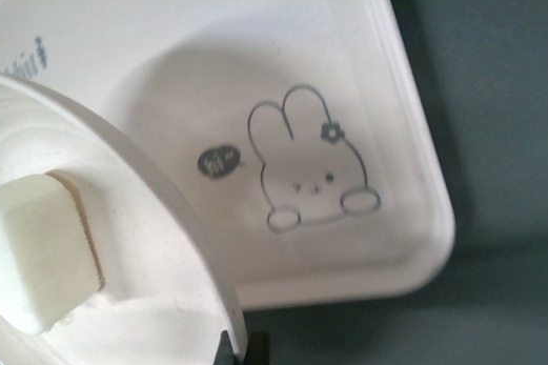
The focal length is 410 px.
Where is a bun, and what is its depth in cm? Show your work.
Position in the image: (24, 248)
Opposite edges: (3, 184), (54, 324)
Size in the image = √((54 - 3)² + (324 - 184)²) = 149 px
Real size ≈ 6.1 cm
Distance from the camera = focal length × real size / size in the image = 410 × 6.1 / 149 = 16.8 cm
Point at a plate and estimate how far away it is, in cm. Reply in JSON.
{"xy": [150, 322], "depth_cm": 18.4}
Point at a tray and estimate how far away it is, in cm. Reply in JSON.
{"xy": [345, 101], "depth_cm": 16.3}
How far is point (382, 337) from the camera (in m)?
0.204
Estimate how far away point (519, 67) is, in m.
0.138
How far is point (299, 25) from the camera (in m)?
0.160
